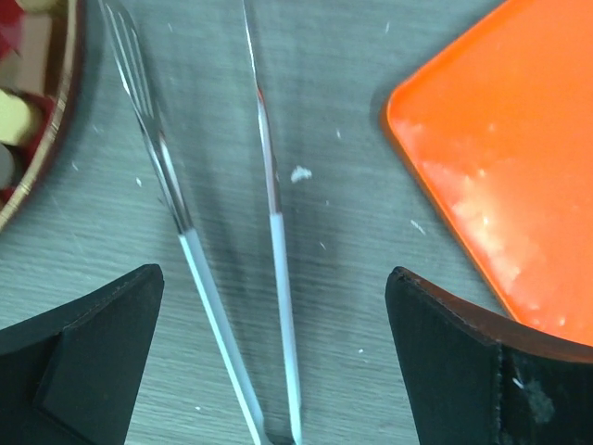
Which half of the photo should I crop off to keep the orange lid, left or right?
Left.
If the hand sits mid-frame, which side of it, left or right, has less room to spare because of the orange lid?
Right.
